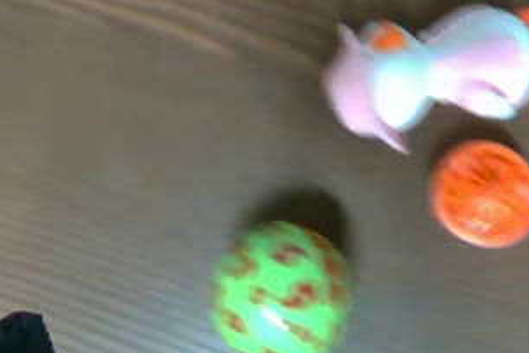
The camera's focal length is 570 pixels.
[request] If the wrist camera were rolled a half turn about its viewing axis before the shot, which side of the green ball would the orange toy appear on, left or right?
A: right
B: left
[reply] B
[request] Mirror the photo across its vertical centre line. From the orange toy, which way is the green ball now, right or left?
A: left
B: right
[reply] B
